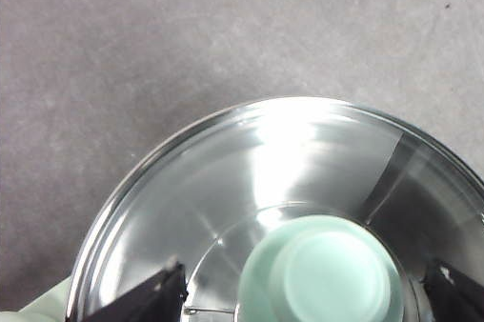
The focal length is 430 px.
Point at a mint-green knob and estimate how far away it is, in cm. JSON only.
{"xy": [323, 292], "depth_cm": 10.8}
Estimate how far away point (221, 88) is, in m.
0.34
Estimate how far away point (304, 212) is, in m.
0.19
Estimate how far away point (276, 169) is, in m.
0.18
